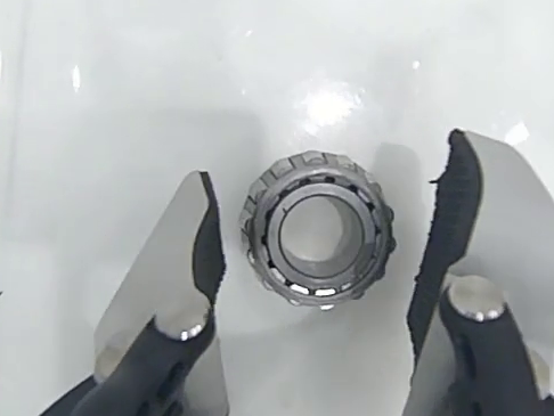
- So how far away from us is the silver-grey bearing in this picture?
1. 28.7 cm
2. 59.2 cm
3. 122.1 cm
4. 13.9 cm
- 4
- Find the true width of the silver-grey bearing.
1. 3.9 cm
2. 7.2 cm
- 1
